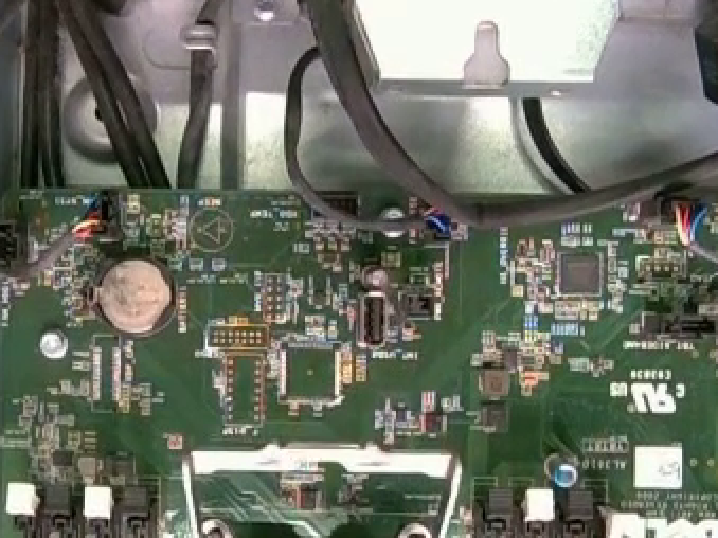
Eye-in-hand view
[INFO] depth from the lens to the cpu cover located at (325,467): 0.231m.
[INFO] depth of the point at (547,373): 0.237m.
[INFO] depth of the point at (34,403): 0.227m.
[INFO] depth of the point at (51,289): 0.229m.
